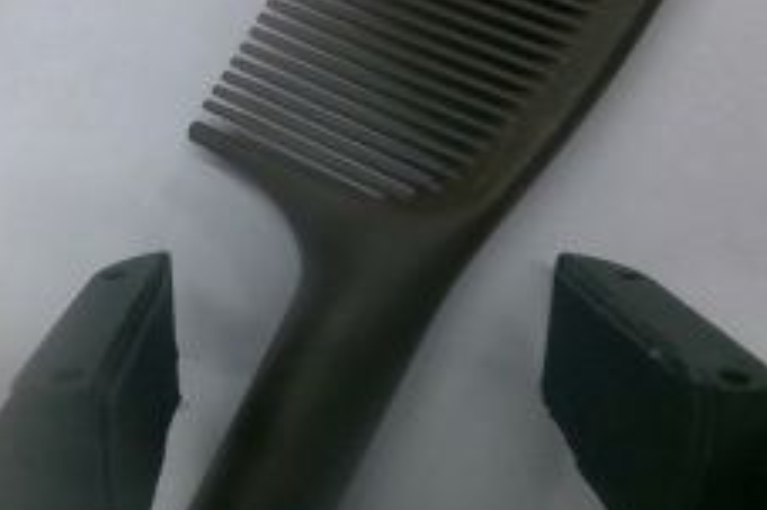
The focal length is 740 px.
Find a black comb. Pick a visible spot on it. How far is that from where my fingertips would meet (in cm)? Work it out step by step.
Where the fingertips would meet: pixel (354, 301), depth: about 11.2 cm
Black comb: pixel (454, 15), depth: about 10.9 cm
Forward = object depth - fingertip depth = 10.9 - 11.2 = -0.3 cm
Right of the fingertips: about 1.5 cm
Down from the fingertips: about -4.3 cm
Total distance = sqrt(forward^2 + right^2 + down^2) = sqrt((-0.3)^2 + 1.5^2 + (-4.3)^2) = 4.6 cm
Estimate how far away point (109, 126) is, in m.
0.12
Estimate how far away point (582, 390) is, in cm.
8.1
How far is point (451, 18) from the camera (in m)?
0.11
